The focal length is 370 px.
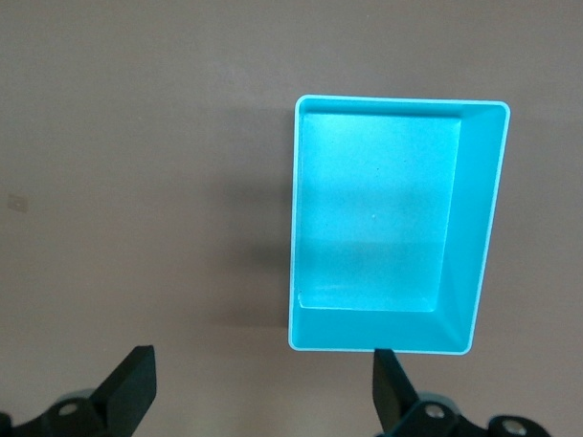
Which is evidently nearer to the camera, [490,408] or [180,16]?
[180,16]

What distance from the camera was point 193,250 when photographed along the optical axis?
0.555 meters

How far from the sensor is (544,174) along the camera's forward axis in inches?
20.65

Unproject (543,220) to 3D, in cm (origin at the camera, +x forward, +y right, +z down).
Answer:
(53.9, 37.0, 0.3)

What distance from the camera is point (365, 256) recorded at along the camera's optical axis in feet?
1.803

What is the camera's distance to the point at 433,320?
539mm

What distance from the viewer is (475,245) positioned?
17.96 inches

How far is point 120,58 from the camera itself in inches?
19.68

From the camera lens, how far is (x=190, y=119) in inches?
20.28

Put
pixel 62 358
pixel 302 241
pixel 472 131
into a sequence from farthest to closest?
pixel 62 358 > pixel 302 241 > pixel 472 131

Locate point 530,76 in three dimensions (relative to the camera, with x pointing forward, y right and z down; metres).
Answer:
(0.497, 0.324, -0.192)

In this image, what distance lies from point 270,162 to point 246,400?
393 millimetres

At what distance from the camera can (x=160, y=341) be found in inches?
23.14

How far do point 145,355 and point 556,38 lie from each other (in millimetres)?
608

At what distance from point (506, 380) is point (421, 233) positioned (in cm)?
29.5

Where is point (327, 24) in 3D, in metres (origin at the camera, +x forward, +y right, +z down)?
(0.488, 0.048, -0.256)

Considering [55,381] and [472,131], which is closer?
[472,131]

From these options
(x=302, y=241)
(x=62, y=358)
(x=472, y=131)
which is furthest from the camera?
(x=62, y=358)

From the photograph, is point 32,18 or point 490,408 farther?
point 490,408

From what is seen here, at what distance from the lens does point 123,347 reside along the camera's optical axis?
59.1 centimetres

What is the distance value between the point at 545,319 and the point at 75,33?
801 millimetres

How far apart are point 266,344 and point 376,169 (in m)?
0.320

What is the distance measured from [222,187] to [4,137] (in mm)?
317
